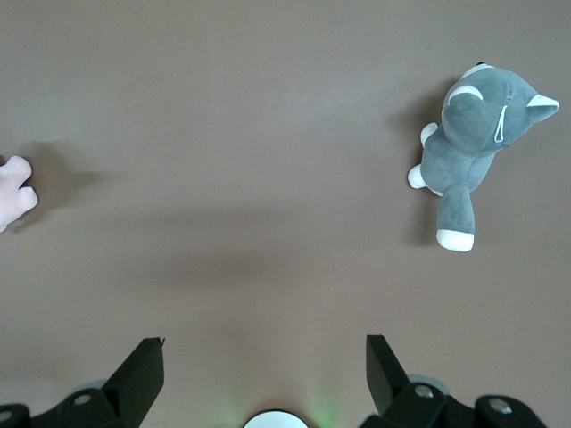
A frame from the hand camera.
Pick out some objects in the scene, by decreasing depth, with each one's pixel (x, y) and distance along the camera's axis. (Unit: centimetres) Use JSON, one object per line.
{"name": "pink plush toy", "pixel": [15, 201], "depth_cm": 58.5}
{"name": "gray plush toy", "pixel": [488, 108], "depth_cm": 43.6}

